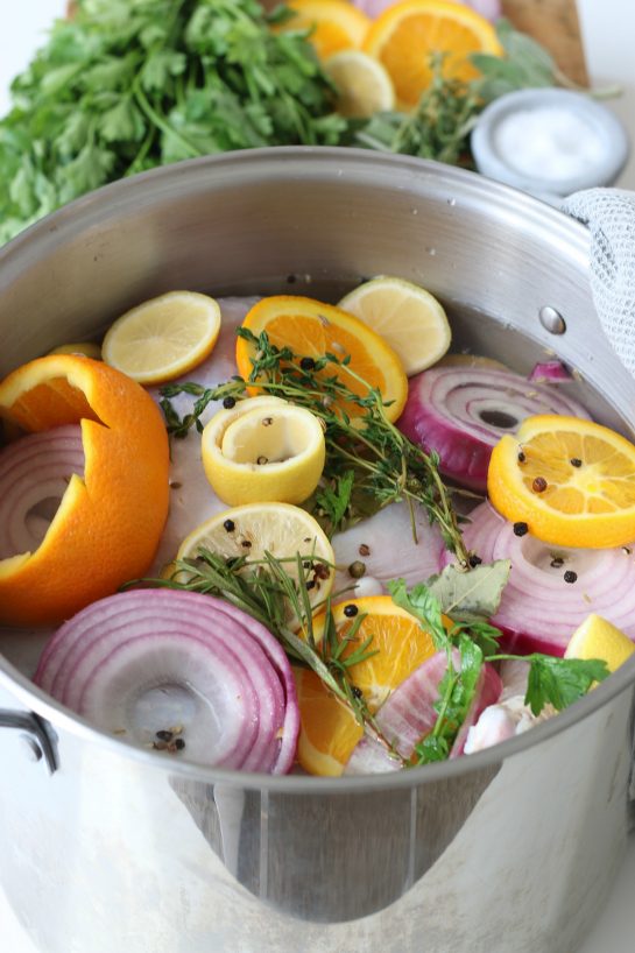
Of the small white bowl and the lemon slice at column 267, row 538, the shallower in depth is the lemon slice.
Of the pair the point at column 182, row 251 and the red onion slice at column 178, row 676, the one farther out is the point at column 182, row 251.
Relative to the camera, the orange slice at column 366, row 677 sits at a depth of 23.8 inches.
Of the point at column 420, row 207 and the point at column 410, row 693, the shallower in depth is the point at column 410, row 693.
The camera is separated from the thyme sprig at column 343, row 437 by 27.0 inches.
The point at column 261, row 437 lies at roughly 26.3 inches from the camera.
